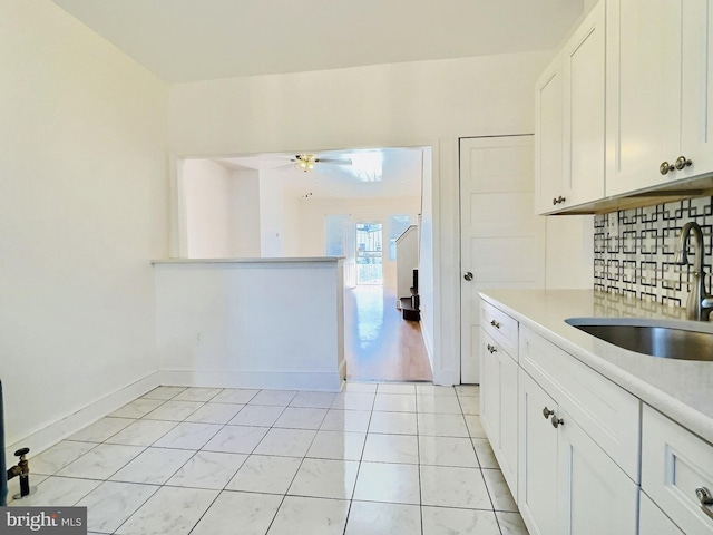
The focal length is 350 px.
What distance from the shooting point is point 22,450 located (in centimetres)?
169

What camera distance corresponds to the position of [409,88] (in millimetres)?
2910

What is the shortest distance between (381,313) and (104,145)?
4.87 m

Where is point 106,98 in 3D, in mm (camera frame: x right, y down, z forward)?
(-1805, -1218, 2561)

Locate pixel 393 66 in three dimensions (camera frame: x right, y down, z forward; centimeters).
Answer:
(31, -165, 292)

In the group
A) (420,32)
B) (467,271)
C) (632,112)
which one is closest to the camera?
(632,112)

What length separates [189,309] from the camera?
3.11 metres

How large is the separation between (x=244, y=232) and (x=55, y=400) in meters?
4.06

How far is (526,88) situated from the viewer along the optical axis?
2.78 metres

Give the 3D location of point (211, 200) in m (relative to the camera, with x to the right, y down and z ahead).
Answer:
(-2.16, -1.00, 5.27)

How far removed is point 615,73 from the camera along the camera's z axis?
135cm

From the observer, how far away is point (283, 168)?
6273 millimetres

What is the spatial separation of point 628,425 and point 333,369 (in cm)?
243

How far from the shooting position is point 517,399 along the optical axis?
1470 mm

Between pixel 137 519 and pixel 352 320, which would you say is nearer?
pixel 137 519

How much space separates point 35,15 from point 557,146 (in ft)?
9.99

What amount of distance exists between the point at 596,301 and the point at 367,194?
8.36 metres

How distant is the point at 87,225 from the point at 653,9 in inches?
122

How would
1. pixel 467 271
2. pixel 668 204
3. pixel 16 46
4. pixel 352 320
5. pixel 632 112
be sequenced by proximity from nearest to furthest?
pixel 632 112 → pixel 668 204 → pixel 16 46 → pixel 467 271 → pixel 352 320

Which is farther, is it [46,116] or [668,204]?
[46,116]

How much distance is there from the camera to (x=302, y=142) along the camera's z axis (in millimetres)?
3033

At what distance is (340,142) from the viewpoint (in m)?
2.99
